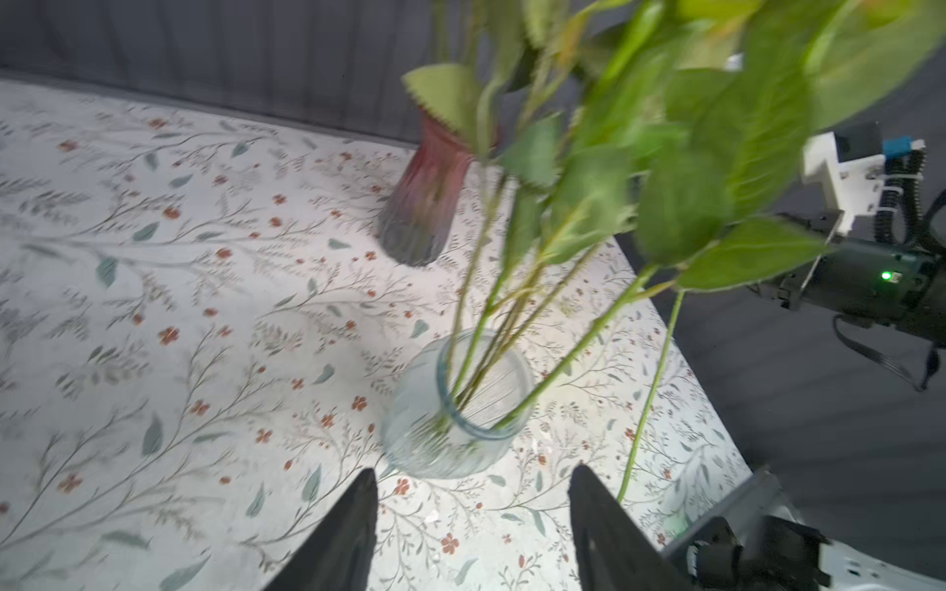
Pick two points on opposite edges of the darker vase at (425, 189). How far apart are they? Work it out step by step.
Physical size ~ 7.9 cm
Endpoints: (400, 180), (458, 201)
Size in the image = sqrt((458 - 400)**2 + (201 - 180)**2) = 62 px
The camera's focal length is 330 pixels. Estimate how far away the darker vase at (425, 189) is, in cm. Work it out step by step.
Depth = focal length * physical size / size in the image = 330 * 7.9 / 62 = 42.0 cm
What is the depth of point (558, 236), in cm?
13.9
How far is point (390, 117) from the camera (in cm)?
63.0
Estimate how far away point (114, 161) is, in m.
0.393
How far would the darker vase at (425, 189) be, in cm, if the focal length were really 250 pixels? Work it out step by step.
Depth = focal length * physical size / size in the image = 250 * 7.9 / 62 = 31.9 cm
